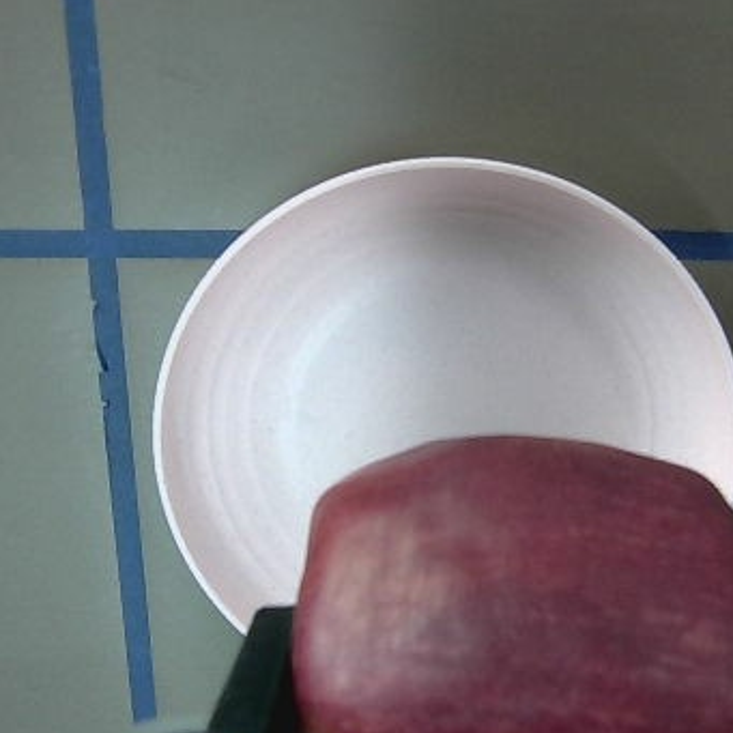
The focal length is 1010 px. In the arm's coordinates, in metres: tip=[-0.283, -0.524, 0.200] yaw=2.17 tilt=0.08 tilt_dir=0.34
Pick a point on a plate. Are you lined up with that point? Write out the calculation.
Plate: pixel (422, 299)
Going straight down, the gripper lands at: (519, 653)
Error right in the image ≈ -0.029 m
Error up in the image ≈ 0.022 m
Image right, in the arm's axes = (cos(yaw), sin(yaw)) = (cos(2.17), sin(2.17)) = (-0.564, 0.826)
Image up, in the arm's axes = (-sin(yaw), cos(yaw)) = (-0.826, -0.564)
Move = error right × image right + error up × image up = -0.029 × (-0.564, 0.826) + 0.022 × (-0.826, -0.564) = (-0.002, -0.036) m
New position = tip + move = (-0.283, -0.524) + (-0.002, -0.036) = (-0.285, -0.560) m
Distance to move = √((-0.002)² + (-0.036)²) = 0.036 m
Lined up (within 0.02 m)? 0.036 ≥ 0.02, so no
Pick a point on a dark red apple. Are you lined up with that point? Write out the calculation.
Dark red apple: pixel (532, 637)
Going straight down, the gripper lands at: (519, 653)
Error right in the image ≈ 0.001 m
Error up in the image ≈ 0.020 m
Image right, in the arm's axes = (cos(yaw), sin(yaw)) = (cos(2.17), sin(2.17)) = (-0.564, 0.826)
Image up, in the arm's axes = (-sin(yaw), cos(yaw)) = (-0.826, -0.564)
Move = error right × image right + error up × image up = 0.001 × (-0.564, 0.826) + 0.020 × (-0.826, -0.564) = (-0.017, -0.010) m
New position = tip + move = (-0.283, -0.524) + (-0.017, -0.010) = (-0.300, -0.534) m
Distance to move = √((-0.017)² + (-0.010)²) = 0.01972 m
Lined up (within 0.02 m)? 0.01972 < 0.02, so yes
